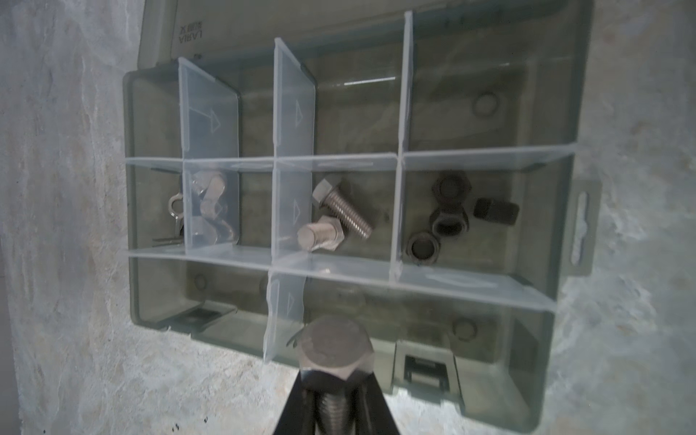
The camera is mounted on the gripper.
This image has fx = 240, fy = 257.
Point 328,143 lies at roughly 19.3 cm from the camera.
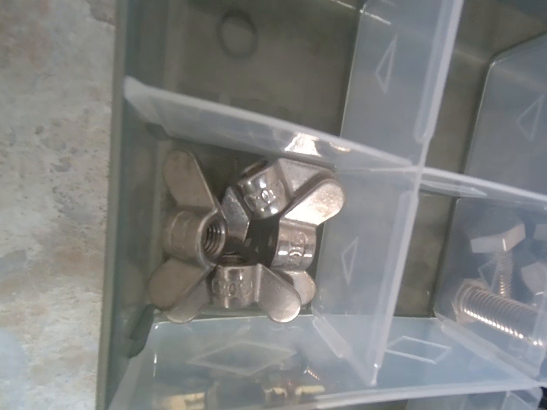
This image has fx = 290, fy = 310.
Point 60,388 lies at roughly 11.6 cm from the camera.
